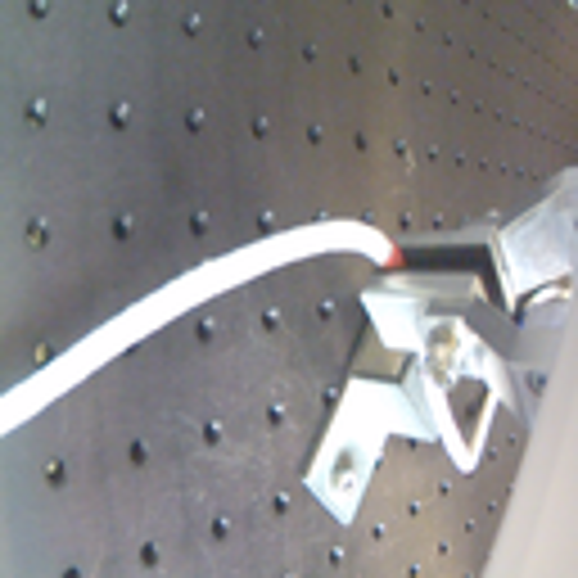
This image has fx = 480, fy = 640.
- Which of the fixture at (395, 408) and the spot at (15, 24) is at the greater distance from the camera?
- The fixture at (395, 408)
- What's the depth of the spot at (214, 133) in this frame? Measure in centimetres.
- 14.7 cm
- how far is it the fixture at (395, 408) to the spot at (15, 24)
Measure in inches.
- 6.1 in
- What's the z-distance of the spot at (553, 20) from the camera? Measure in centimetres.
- 32.9 cm
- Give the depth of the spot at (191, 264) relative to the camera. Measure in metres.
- 0.142 m
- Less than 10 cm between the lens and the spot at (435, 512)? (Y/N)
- N
